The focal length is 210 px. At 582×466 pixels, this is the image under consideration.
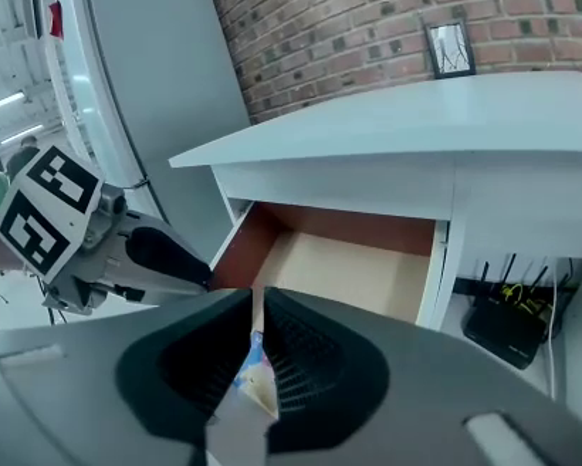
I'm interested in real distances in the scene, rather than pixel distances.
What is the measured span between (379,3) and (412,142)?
669 mm

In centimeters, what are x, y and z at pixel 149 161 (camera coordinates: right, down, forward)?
(-41.4, -19.8, 52.1)

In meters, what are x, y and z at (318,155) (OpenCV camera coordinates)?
(0.018, -0.048, 0.130)

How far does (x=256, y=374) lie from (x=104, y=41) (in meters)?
0.85

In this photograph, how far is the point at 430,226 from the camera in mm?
231

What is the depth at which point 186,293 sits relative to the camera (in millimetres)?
190

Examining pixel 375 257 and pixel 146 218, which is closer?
pixel 146 218

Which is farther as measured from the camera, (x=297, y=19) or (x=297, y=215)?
(x=297, y=19)

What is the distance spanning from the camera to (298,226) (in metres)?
0.41

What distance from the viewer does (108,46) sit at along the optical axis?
1.036 ft

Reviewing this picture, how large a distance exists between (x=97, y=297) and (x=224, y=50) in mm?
911

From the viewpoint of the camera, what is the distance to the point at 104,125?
0.41 m

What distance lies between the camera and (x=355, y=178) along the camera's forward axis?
0.19 m

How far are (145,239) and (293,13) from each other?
0.82 meters

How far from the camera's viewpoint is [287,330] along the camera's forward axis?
9.6 cm

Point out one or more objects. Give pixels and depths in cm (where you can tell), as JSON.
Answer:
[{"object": "black router", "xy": [510, 326]}, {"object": "packet", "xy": [253, 381], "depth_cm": 29.5}]

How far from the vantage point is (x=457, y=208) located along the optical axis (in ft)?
0.50

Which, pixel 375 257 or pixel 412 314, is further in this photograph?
pixel 375 257
